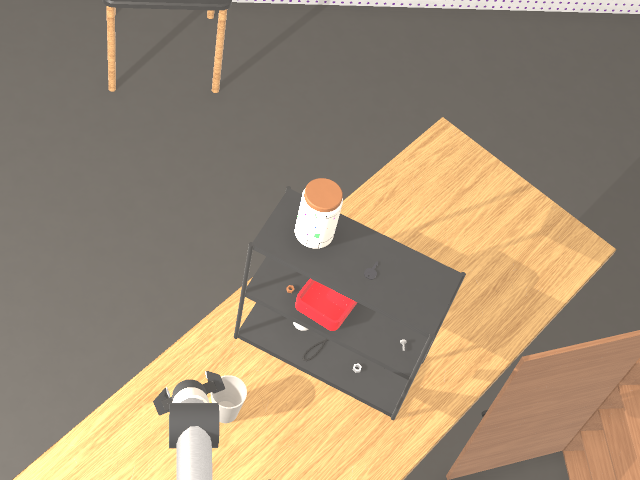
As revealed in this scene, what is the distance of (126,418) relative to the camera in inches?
101.61

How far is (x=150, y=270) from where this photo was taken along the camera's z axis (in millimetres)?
3666

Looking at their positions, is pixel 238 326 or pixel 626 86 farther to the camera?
pixel 626 86

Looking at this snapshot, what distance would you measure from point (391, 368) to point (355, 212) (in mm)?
619

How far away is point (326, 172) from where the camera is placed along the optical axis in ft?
13.11

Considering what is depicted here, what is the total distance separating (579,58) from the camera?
4503mm

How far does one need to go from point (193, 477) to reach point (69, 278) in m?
1.85

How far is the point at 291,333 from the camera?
2.75 m

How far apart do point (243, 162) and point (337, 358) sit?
1.40 meters

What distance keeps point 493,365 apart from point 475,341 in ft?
0.26

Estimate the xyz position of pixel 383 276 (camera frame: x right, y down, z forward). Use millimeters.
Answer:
(138, 79, 2392)

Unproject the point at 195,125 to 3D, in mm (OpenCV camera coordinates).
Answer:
(-455, -419, 4029)

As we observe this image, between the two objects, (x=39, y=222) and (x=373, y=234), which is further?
(x=39, y=222)

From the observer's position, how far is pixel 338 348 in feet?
9.00

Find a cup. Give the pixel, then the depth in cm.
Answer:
(230, 398), 262.5 cm

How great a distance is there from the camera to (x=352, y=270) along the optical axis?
238.9 cm

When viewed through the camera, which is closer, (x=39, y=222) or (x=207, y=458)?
(x=207, y=458)

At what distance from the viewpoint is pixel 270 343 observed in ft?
8.94
